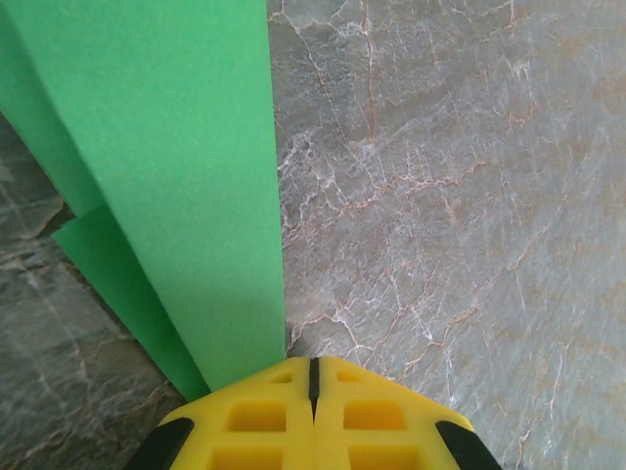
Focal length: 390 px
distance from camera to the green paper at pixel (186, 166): 7.0 cm
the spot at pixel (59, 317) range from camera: 6.3 cm
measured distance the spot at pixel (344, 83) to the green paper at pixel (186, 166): 6.0 cm
